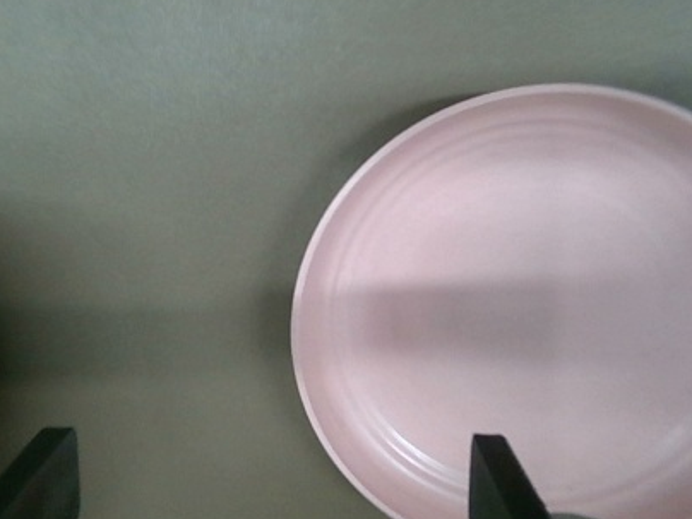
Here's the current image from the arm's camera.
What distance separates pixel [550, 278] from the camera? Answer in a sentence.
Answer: The depth at pixel [550, 278] is 28.3 centimeters.
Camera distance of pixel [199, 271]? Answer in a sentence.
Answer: The distance from the camera to pixel [199, 271] is 29.1 centimeters.
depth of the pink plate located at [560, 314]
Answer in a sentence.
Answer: Looking through the camera, the pink plate located at [560, 314] is about 28.7 centimeters away.
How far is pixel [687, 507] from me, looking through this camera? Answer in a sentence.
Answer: Relative to the camera, pixel [687, 507] sits at a depth of 29.2 centimeters.
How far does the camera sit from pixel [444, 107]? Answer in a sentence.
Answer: Pixel [444, 107] is at a depth of 26.6 centimeters.
